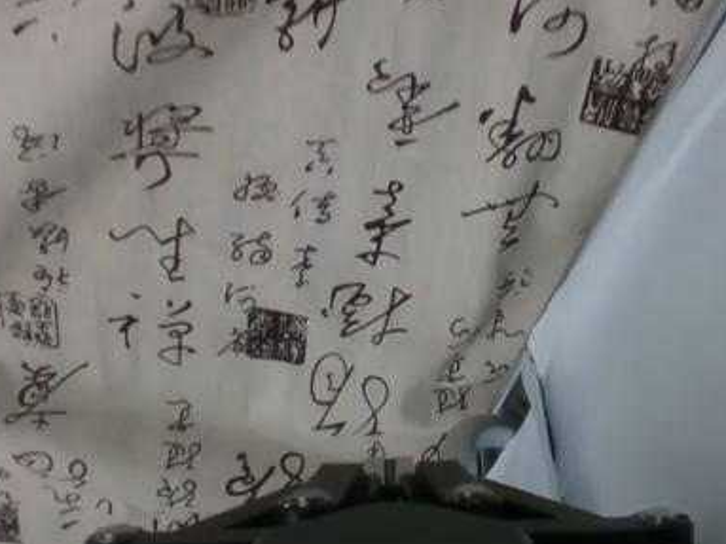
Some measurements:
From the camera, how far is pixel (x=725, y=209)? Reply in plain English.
Looking through the camera, pixel (x=725, y=209) is about 9.3 inches away.
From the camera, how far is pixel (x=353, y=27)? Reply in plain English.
Looking through the camera, pixel (x=353, y=27) is about 13.3 inches away.
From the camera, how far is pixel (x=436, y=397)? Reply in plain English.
Looking through the camera, pixel (x=436, y=397) is about 16.2 inches away.
